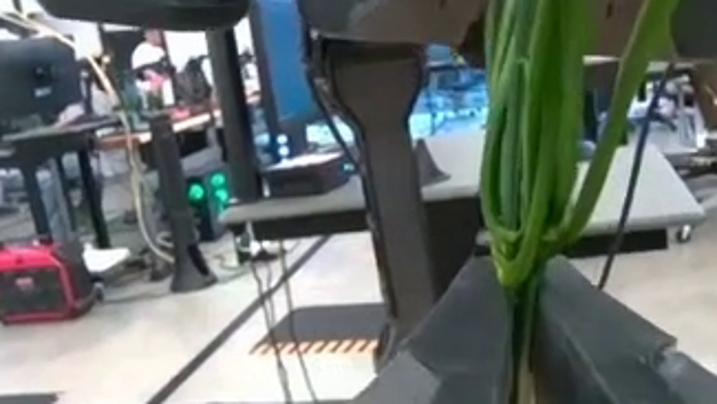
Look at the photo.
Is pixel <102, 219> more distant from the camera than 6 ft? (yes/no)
yes

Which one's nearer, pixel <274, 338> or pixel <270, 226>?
That would be pixel <270, 226>.

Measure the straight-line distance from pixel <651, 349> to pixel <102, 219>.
Approximately 15.8 ft.

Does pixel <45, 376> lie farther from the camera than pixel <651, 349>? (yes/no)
yes

